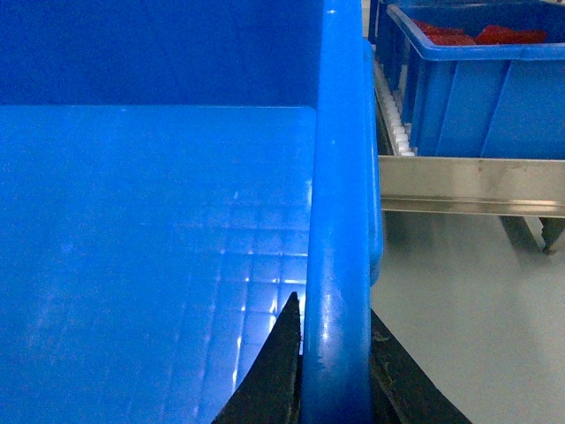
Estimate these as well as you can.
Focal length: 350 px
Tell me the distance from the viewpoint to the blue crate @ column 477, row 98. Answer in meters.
~0.472 meters

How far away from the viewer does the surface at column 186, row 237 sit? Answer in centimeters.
~26.6 centimeters

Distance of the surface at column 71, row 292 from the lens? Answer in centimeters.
~25.8 centimeters

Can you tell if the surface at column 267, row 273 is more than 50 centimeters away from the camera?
no

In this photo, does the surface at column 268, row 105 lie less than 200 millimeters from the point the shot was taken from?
no

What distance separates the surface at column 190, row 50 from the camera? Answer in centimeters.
~27.9 centimeters

